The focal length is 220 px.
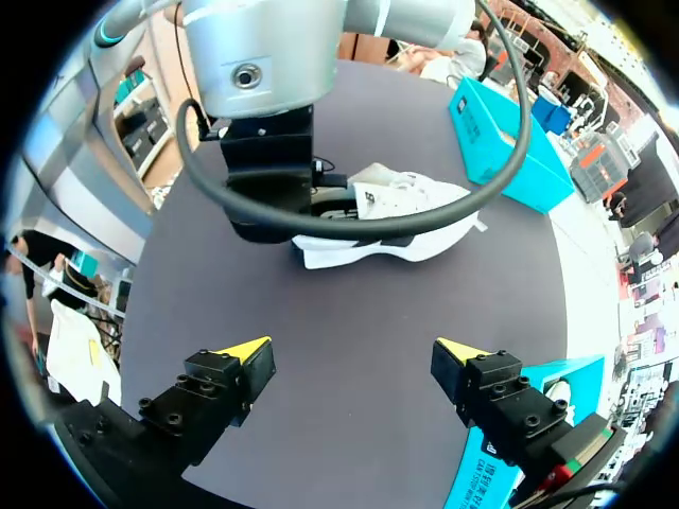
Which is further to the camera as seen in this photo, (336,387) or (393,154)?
(393,154)

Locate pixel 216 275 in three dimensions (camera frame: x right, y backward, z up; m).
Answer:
(-0.213, -0.300, -0.022)

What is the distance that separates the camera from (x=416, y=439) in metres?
0.253

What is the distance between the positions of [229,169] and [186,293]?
25.1 cm

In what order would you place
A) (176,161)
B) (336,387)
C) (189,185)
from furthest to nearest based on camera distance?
1. (176,161)
2. (189,185)
3. (336,387)

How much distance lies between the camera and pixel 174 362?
23.9 centimetres

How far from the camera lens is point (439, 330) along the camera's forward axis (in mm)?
320

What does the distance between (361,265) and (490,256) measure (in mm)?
262

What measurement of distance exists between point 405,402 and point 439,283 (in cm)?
19.6

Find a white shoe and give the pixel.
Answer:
(387, 212)

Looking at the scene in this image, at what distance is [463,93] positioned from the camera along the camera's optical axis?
457 mm

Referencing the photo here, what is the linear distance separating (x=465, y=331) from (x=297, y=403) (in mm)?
281

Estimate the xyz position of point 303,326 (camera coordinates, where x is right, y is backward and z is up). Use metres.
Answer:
(-0.070, -0.296, -0.091)

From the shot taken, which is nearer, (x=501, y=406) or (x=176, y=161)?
(x=501, y=406)

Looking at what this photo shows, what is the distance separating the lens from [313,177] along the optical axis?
205mm

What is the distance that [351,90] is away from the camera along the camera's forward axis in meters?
0.521

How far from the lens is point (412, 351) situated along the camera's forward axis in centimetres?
30.3

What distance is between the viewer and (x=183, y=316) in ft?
0.879
